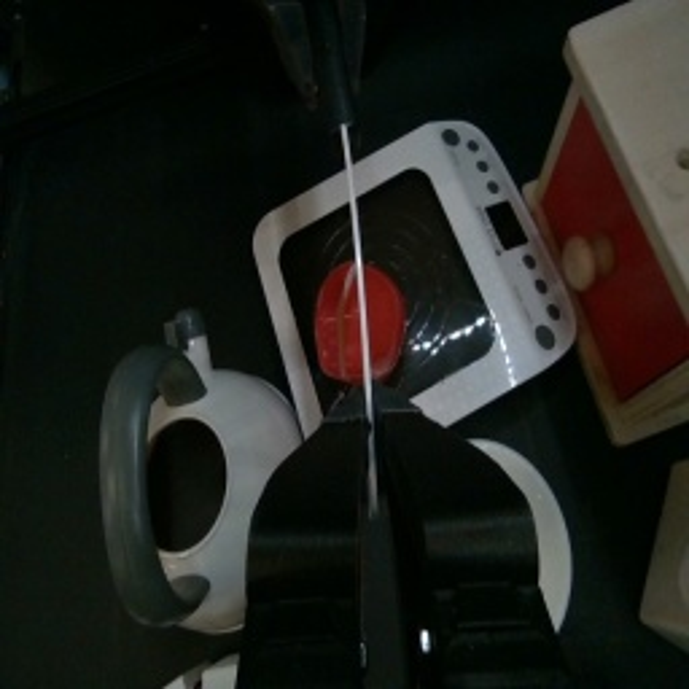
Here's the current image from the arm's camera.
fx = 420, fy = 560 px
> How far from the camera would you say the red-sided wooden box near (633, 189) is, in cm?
22
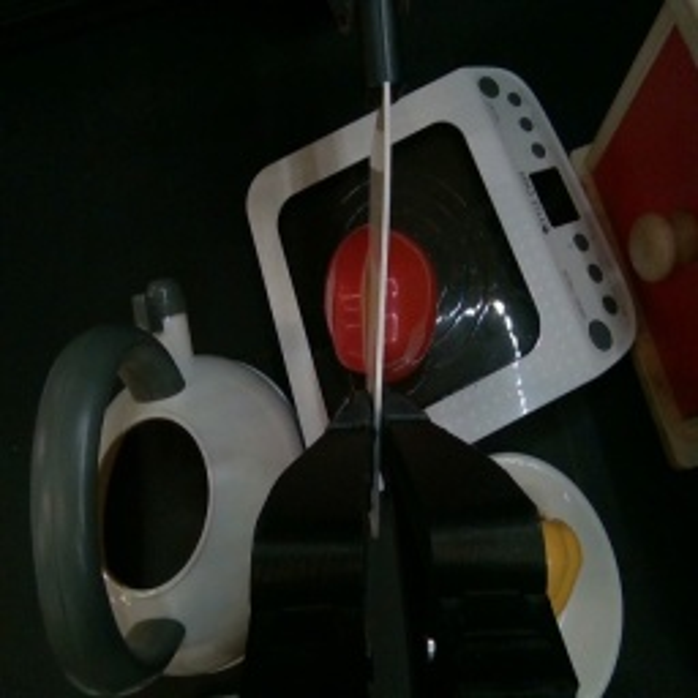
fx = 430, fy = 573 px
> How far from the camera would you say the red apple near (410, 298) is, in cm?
23
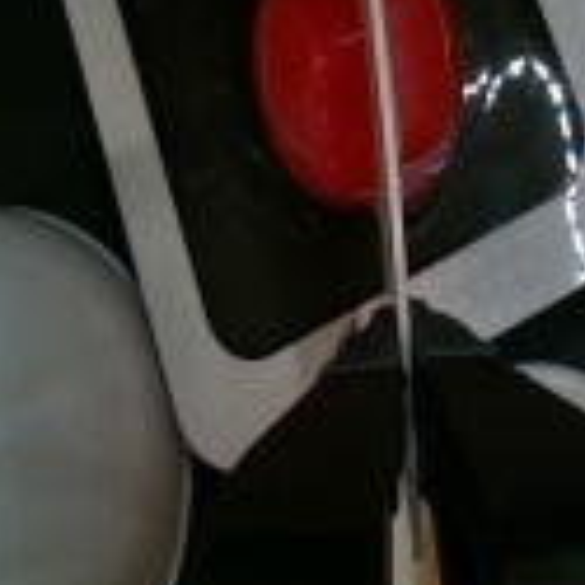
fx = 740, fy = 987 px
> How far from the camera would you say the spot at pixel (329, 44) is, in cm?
22
